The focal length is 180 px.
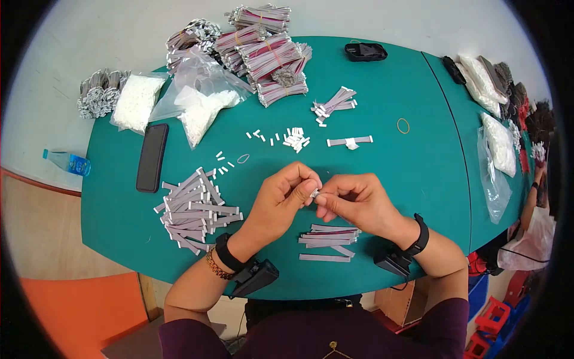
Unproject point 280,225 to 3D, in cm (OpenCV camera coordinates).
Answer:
(0.0, 6.0, 21.4)

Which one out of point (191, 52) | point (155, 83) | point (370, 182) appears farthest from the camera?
point (155, 83)

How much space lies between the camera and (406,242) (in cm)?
19.8

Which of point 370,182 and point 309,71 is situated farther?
point 309,71

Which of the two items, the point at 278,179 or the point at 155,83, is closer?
the point at 278,179

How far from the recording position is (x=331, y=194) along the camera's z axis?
0.729 ft

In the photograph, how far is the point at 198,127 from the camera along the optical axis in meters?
0.316

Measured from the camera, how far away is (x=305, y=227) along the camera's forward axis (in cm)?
29.0

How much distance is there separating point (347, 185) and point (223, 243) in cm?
18.0

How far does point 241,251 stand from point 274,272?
2.14 inches

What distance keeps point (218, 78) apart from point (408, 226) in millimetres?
397

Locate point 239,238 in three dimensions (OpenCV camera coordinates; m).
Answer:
(-0.052, 0.081, 0.221)

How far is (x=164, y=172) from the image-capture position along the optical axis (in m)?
0.340

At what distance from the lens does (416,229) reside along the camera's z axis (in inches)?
7.62

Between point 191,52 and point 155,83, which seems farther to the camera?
point 155,83

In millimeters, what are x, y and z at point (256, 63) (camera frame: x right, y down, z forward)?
(-41, -187, 268)

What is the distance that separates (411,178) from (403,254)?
0.510 ft

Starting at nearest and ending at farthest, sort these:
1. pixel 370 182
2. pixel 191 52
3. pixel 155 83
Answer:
pixel 370 182, pixel 191 52, pixel 155 83

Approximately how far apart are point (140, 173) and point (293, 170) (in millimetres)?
361

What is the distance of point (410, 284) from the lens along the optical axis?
1.819ft

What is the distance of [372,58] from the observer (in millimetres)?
337

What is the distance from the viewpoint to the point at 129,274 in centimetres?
74.2

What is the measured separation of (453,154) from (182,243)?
625 millimetres
